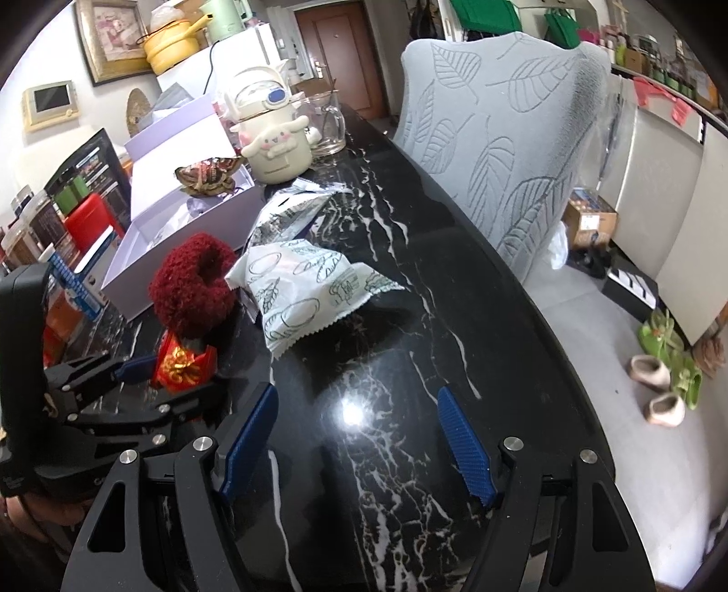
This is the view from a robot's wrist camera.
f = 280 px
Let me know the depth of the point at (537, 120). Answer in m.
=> 0.190 m
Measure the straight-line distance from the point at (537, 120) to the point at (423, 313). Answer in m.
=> 0.237 m
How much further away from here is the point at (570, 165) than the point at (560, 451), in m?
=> 0.071 m
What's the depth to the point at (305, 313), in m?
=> 0.145 m
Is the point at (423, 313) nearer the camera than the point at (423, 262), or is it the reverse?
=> the point at (423, 313)
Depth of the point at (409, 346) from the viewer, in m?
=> 0.169 m
